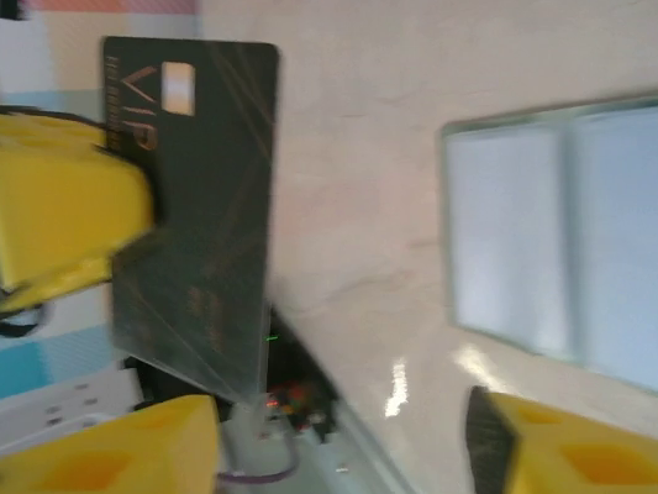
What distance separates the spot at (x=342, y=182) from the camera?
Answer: Looks like 34.6 centimetres.
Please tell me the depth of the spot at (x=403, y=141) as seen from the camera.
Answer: Somewhere near 27.5 centimetres.
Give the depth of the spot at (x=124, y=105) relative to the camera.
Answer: Approximately 12.1 centimetres.
